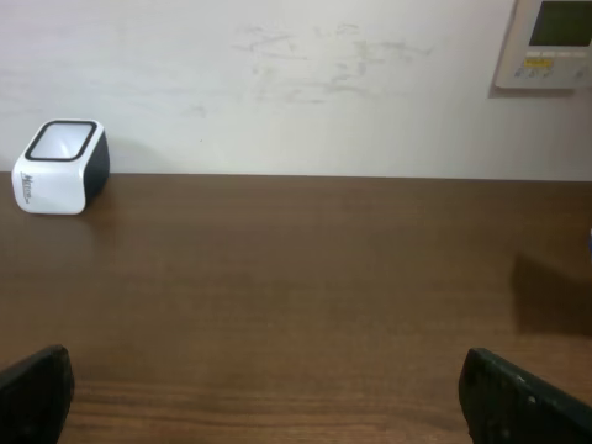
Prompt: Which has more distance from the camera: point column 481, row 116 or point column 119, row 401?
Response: point column 481, row 116

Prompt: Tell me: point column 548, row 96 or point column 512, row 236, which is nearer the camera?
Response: point column 512, row 236

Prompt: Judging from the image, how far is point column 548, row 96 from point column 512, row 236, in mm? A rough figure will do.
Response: 247

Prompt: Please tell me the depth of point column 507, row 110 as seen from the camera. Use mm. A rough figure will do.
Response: 616

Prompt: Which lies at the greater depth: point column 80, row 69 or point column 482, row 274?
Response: point column 80, row 69

